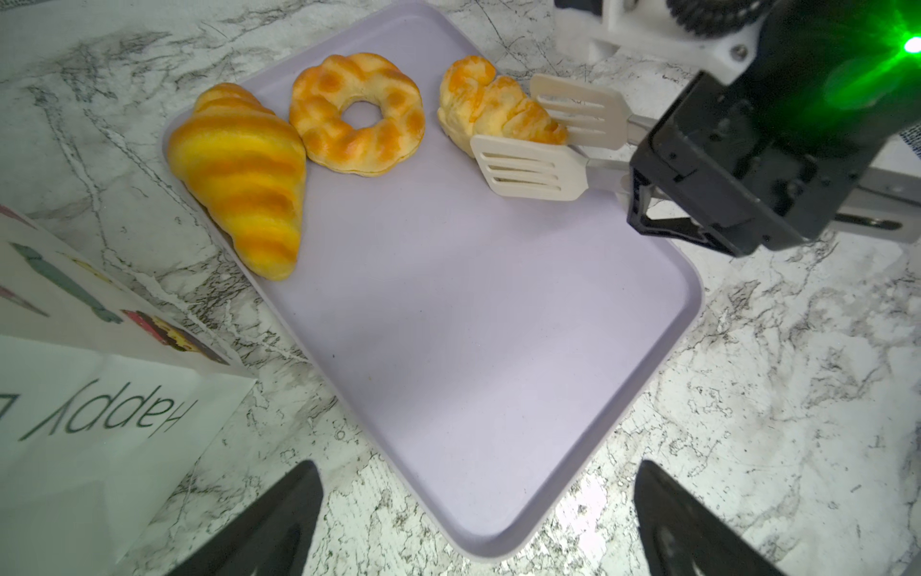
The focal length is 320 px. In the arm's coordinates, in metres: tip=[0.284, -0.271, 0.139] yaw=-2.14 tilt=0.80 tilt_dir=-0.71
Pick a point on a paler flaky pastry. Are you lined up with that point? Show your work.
Paler flaky pastry: at (478, 107)
Where the gripper would land if it went straight down: (444, 440)
Gap right in the image ≈ 0.020 m
Gap up in the image ≈ 0.227 m
Image right, in the arm's axes = (cos(yaw), sin(yaw)) = (cos(-2.14), sin(-2.14)) = (-0.539, -0.842)
Image up, in the arm's axes = (-sin(yaw), cos(yaw)) = (0.842, -0.539)
Move = gap right * image right + gap up * image up = 0.020 * (-0.539, -0.842) + 0.227 * (0.842, -0.539) = (0.180, -0.139) m
New position = tip + move = (0.284, -0.271) + (0.180, -0.139) = (0.464, -0.410) m
Distance to move = sqrt(0.180^2 + (-0.139)^2) = 0.227 m
Lined up (within 0.02 m)? 0.227 >= 0.02, so no
